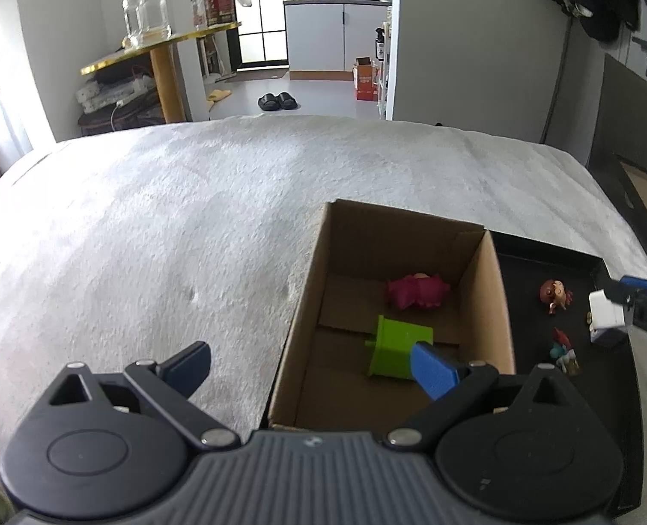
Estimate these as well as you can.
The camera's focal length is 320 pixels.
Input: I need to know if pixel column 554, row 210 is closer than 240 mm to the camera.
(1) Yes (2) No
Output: 2
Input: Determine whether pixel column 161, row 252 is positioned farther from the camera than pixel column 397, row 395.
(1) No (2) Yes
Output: 2
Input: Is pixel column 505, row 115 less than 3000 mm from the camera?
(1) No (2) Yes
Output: 2
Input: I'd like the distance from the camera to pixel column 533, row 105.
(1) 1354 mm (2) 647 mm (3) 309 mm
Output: 1
